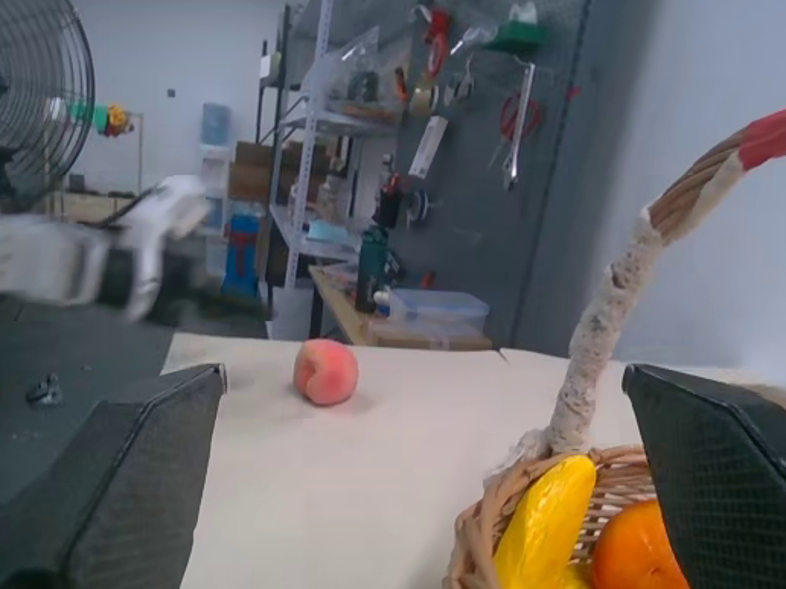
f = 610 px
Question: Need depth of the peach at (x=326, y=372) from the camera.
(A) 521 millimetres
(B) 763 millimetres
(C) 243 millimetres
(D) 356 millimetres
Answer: (A)

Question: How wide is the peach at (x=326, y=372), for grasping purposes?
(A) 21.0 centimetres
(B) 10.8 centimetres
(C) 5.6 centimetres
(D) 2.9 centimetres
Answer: (C)

